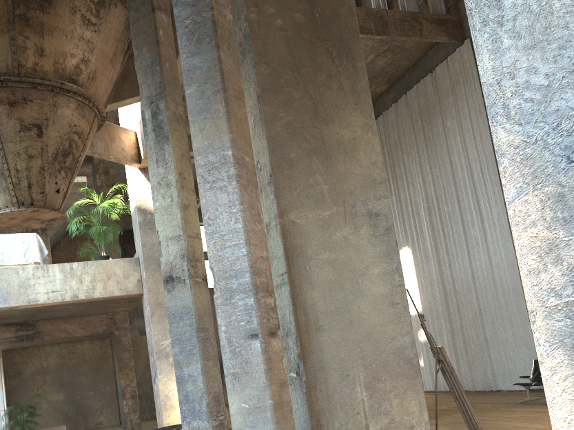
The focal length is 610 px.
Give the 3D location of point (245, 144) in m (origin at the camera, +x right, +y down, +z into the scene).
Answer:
(-0.29, -0.50, 4.39)

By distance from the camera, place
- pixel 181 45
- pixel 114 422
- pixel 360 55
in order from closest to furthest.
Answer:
pixel 181 45 < pixel 360 55 < pixel 114 422

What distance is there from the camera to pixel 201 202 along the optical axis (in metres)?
4.23

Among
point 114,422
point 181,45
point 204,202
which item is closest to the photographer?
point 204,202

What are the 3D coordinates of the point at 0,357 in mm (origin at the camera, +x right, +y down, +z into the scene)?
(-11087, 5493, 23098)

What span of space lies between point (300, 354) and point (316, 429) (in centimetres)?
60

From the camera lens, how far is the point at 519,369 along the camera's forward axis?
1399 centimetres

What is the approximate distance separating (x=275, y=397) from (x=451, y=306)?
525 inches

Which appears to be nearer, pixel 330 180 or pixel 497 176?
pixel 330 180

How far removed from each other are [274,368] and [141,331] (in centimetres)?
2455

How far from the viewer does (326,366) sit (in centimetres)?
480

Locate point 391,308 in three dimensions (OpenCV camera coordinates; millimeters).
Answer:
(904, 804, 5157)

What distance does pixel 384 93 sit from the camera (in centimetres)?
1944

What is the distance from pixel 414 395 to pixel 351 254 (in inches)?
51.8

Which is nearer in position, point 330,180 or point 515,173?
point 515,173

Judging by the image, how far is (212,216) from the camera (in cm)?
418

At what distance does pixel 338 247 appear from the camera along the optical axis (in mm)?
5138

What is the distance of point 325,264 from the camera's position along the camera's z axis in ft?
16.6

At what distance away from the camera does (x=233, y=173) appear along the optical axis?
13.7 ft

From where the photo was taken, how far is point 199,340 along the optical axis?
560 cm

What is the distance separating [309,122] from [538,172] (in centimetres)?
397

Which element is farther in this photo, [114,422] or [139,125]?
[114,422]

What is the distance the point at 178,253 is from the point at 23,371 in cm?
2230
